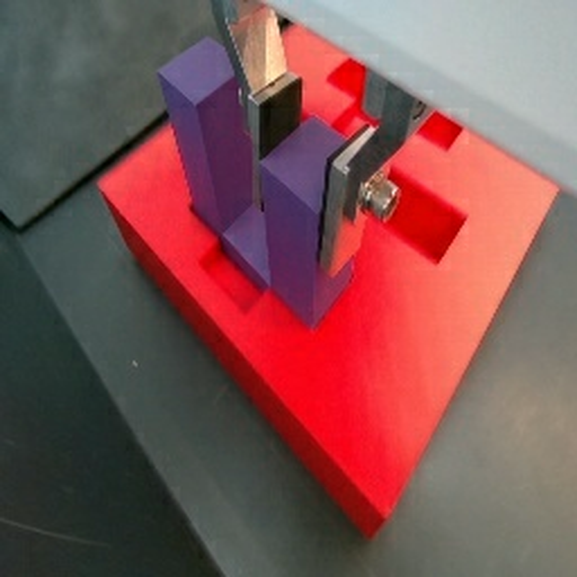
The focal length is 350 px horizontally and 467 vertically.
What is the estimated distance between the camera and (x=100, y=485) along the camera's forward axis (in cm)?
15.5

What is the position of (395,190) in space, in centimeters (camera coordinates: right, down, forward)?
(3.7, -2.4, 11.3)

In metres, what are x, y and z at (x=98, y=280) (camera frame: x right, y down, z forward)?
(-0.141, -0.006, 0.270)

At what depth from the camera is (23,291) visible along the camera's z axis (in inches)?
9.26

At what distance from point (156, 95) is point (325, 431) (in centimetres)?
31.1

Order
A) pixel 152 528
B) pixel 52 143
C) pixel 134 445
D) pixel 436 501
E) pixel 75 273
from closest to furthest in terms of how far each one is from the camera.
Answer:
pixel 152 528 < pixel 436 501 < pixel 134 445 < pixel 75 273 < pixel 52 143

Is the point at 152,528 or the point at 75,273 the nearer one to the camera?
the point at 152,528

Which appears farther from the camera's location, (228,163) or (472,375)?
(472,375)

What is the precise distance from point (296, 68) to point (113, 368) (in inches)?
8.61

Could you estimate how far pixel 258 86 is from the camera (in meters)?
0.130

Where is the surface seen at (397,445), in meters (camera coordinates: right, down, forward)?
(0.049, 0.049, 0.148)

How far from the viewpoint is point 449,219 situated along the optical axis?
21.1 cm

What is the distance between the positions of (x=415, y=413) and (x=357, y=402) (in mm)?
25

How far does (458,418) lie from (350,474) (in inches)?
3.75

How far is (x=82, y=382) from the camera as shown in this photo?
0.691ft

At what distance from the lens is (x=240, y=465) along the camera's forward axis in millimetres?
200

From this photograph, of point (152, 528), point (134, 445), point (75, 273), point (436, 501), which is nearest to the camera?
point (152, 528)

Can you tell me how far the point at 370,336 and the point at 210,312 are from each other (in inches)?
3.22

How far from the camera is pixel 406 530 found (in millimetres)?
180

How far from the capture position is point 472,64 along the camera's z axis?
0.200 feet

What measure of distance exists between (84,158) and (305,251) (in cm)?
27.0

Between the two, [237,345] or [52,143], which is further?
[52,143]

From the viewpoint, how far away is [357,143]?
115 millimetres
